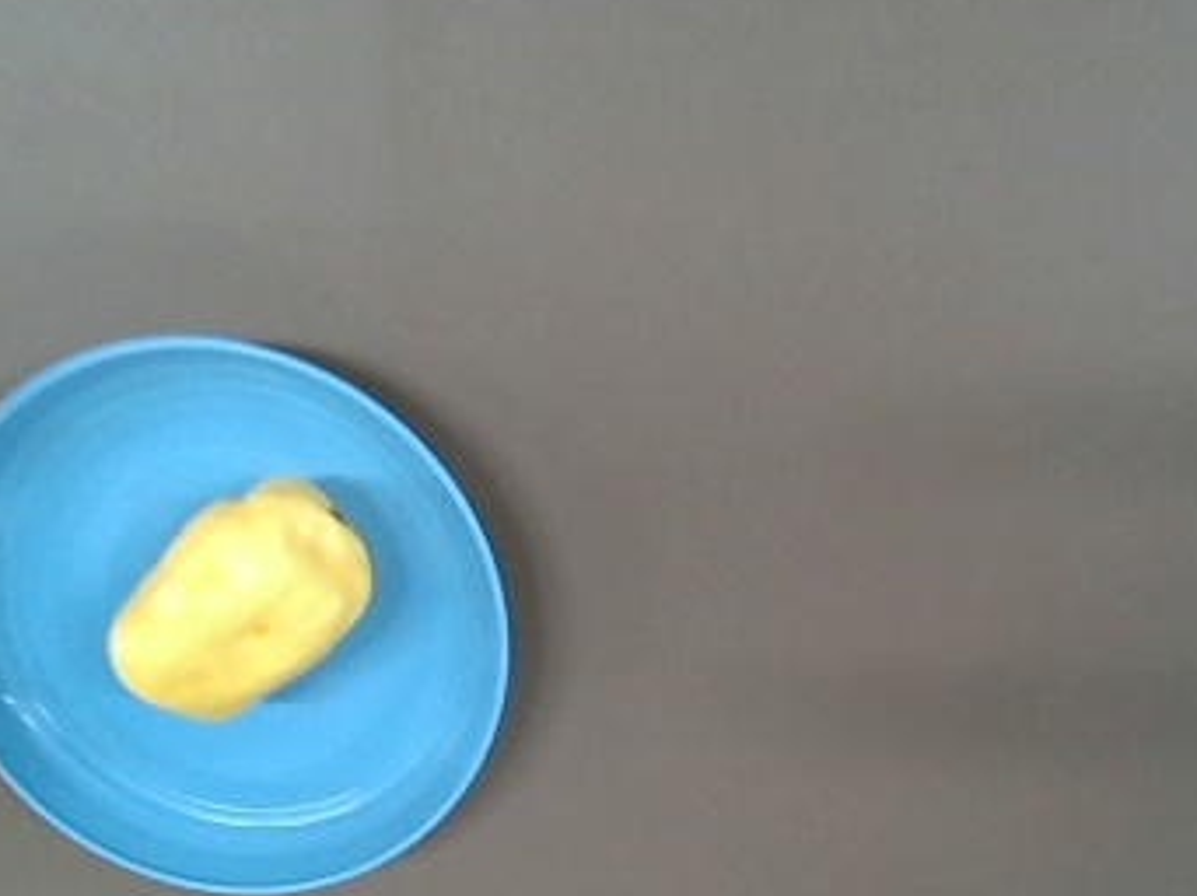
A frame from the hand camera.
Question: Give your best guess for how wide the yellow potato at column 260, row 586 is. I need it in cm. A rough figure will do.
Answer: 6 cm

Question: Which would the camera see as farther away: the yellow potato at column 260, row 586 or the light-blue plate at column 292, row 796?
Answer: The light-blue plate

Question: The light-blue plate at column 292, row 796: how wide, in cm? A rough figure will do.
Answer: 20 cm

